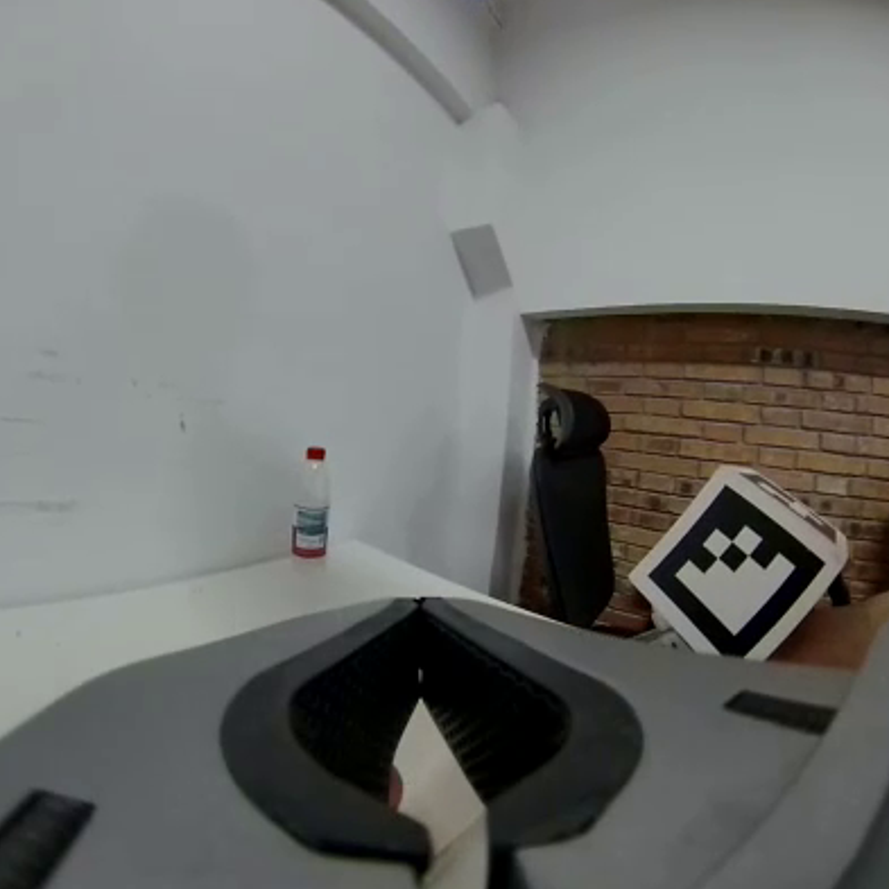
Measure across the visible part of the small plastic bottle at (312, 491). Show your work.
Physical size ≈ 19.7 cm
Opposite edges: (308, 558), (315, 449)
Apparent size = √((315 - 308)² + (558 - 449)²) = 109 px
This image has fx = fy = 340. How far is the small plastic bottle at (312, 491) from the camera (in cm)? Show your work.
Distance from the camera = focal length × physical size / apparent size = 340 × 19.7 / 109 = 61.4 cm
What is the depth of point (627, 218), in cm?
89.4
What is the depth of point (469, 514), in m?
1.149
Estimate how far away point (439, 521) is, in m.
1.099
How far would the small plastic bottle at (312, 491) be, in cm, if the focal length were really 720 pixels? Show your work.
Distance from the camera = focal length × physical size / apparent size = 720 × 19.7 / 109 = 130.1 cm
